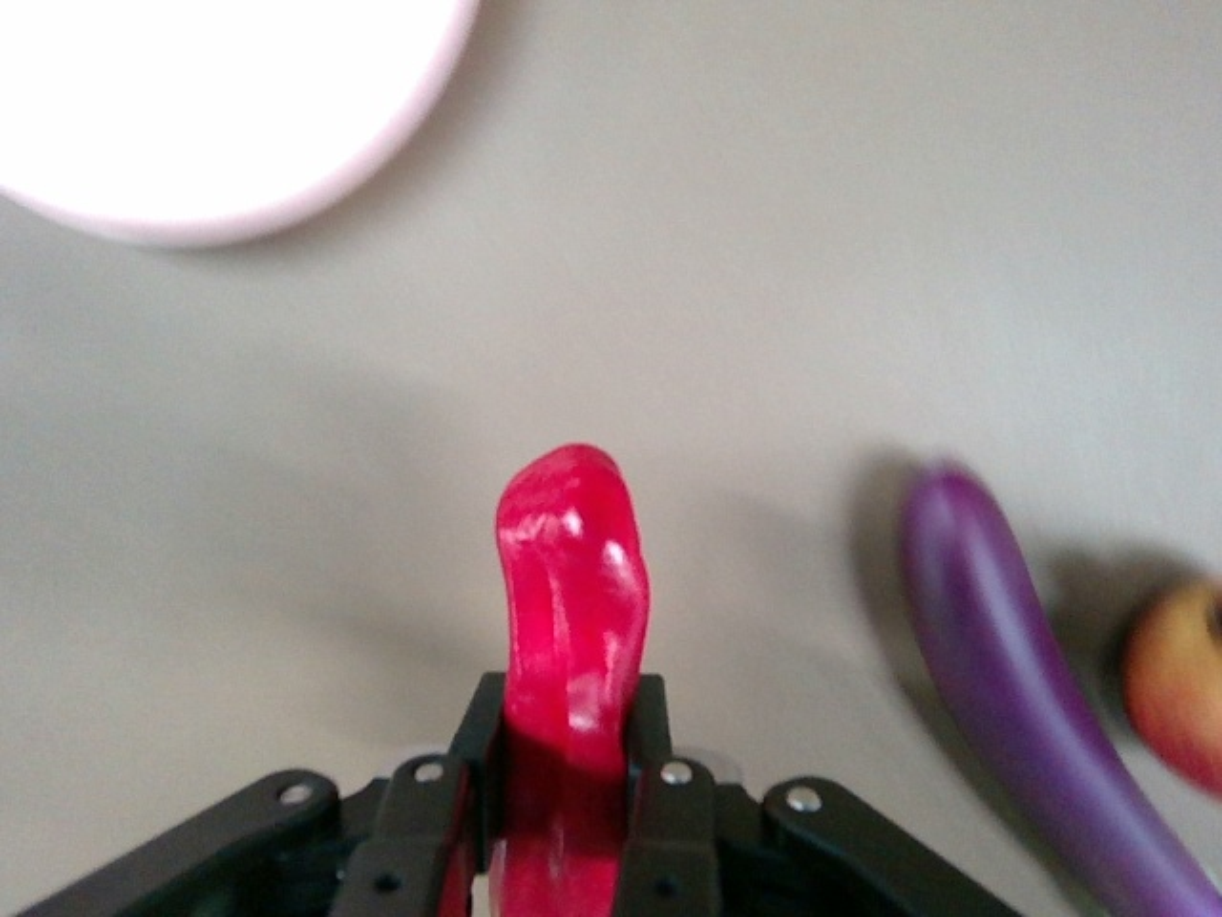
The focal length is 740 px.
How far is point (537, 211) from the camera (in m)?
0.243
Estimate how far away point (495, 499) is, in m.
0.261
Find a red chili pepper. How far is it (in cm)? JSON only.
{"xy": [566, 524], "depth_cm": 12.2}
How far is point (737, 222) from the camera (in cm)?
24.3
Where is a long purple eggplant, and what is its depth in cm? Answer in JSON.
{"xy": [990, 650], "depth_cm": 23.2}
